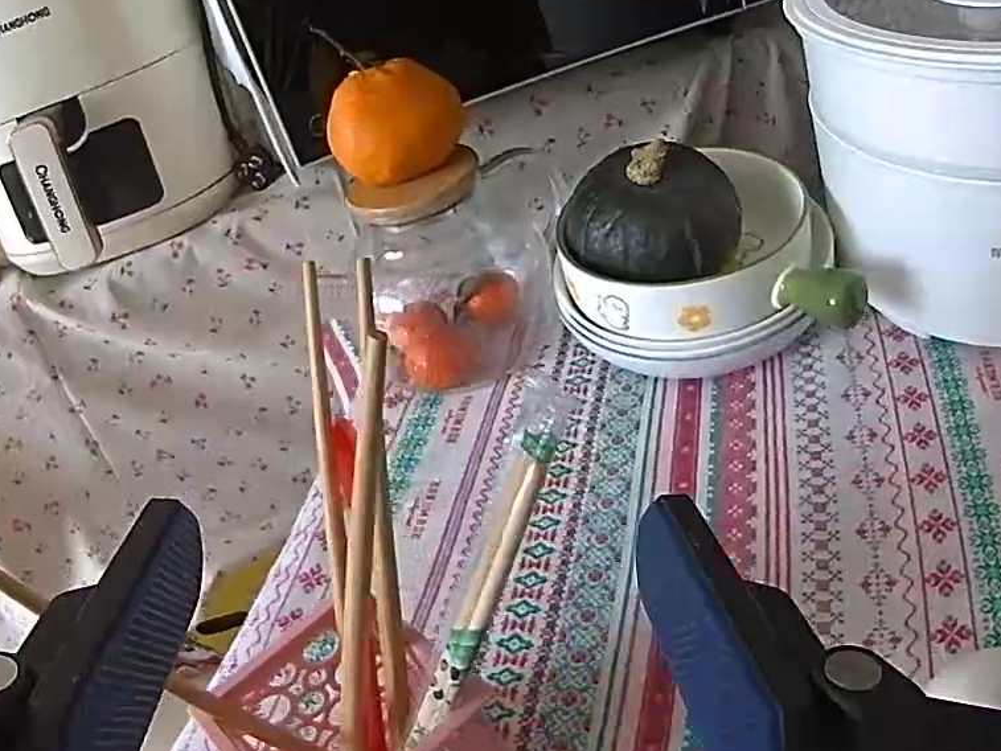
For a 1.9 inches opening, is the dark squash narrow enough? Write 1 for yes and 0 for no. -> 0
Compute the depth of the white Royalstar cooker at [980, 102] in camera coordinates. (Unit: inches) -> 11.4 inches
